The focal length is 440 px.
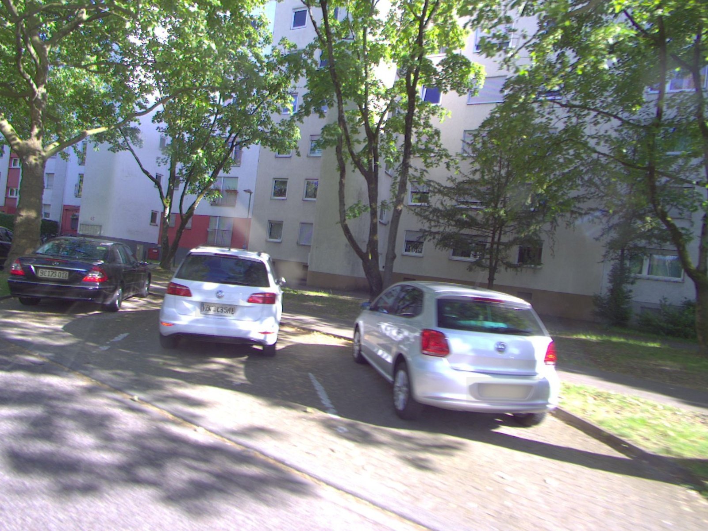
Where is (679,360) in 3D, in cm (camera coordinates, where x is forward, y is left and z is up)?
(1060, -777, -219)

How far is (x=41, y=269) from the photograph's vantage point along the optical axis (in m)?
7.85

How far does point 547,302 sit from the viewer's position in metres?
22.0

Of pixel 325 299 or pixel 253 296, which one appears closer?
pixel 253 296

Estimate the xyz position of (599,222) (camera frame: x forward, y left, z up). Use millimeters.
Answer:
(21342, -11729, 1974)

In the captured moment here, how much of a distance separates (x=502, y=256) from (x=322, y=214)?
30.0 feet

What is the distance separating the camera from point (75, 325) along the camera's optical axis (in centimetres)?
737

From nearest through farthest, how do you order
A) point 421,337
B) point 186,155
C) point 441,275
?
1. point 421,337
2. point 186,155
3. point 441,275

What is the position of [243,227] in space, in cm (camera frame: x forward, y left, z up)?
(3013, 767, 254)

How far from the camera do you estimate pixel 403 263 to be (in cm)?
2520

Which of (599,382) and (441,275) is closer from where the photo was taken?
(599,382)

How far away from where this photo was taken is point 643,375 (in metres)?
8.61

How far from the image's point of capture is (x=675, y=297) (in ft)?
65.5

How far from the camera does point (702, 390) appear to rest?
25.5 feet

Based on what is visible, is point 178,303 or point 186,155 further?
point 186,155

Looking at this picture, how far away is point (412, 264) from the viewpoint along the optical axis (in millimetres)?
25002

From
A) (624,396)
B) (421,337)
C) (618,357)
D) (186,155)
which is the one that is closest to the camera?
(421,337)

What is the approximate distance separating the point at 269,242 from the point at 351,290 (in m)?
9.08

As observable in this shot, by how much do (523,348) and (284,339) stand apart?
5.02 m

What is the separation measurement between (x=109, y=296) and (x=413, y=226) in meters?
17.8

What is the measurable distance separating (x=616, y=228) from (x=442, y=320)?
17677 millimetres

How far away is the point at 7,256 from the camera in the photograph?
11.3 metres

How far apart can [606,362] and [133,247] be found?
30833 millimetres
